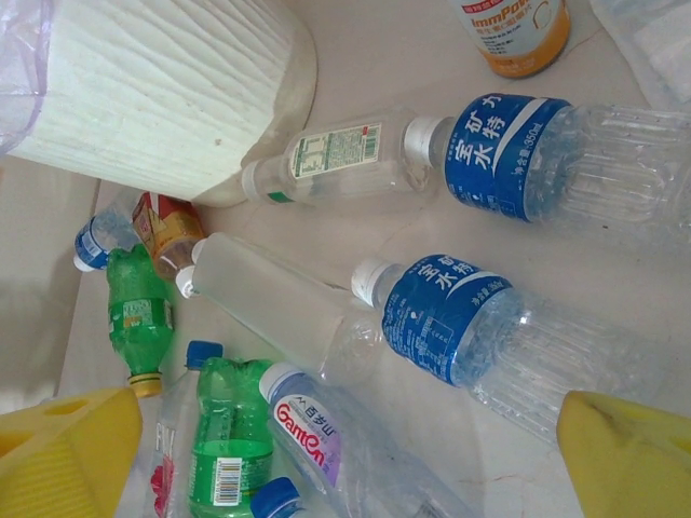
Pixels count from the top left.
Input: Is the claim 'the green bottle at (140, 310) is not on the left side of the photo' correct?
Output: no
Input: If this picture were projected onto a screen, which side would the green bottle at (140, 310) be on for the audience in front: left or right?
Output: left
